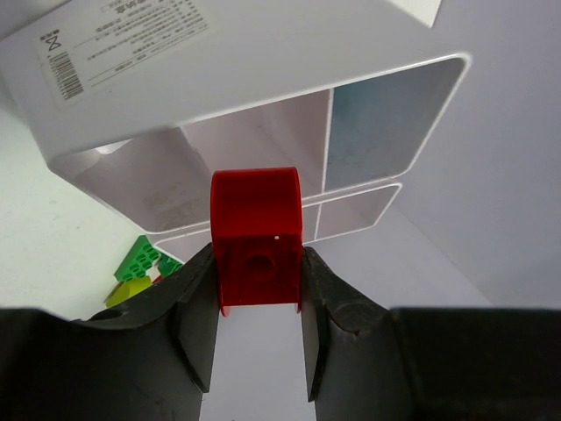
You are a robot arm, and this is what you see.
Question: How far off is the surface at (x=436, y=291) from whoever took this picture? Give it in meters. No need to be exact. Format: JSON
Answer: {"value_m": 0.77}

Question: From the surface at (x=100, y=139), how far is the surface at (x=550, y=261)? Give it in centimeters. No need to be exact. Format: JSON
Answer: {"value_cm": 59}

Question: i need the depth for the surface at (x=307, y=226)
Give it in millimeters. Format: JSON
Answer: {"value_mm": 269}

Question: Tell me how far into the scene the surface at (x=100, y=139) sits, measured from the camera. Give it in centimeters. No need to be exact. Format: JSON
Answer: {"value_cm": 12}

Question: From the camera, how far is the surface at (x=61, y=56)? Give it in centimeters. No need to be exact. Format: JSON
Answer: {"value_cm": 14}

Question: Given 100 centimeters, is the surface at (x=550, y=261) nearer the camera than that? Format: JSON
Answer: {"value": true}

